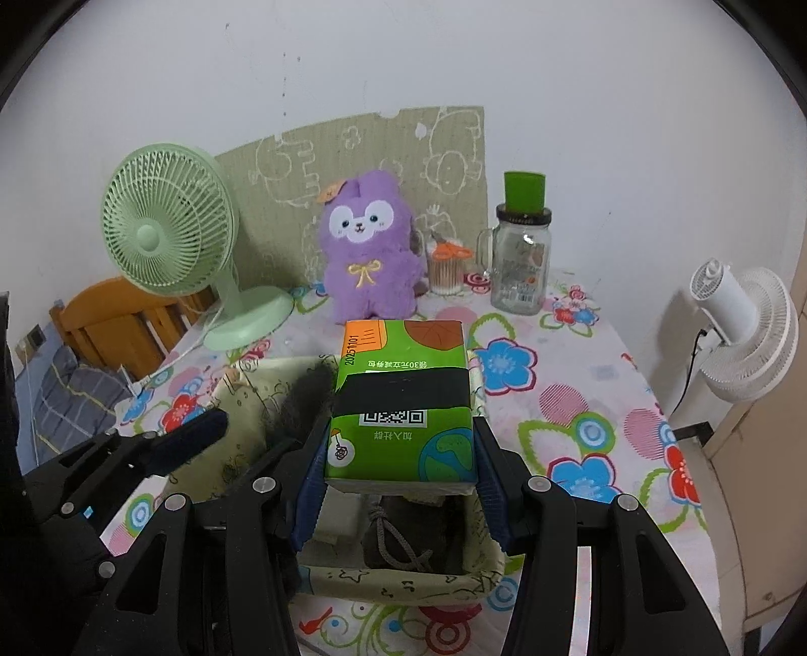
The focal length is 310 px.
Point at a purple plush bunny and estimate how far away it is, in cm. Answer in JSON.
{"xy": [373, 272], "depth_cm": 39.1}
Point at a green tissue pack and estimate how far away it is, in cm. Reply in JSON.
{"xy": [402, 431], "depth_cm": 10.2}
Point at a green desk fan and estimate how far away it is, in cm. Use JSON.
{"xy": [169, 215], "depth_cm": 25.6}
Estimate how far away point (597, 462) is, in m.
0.22
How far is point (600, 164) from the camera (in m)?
0.37
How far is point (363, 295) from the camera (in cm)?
40.0
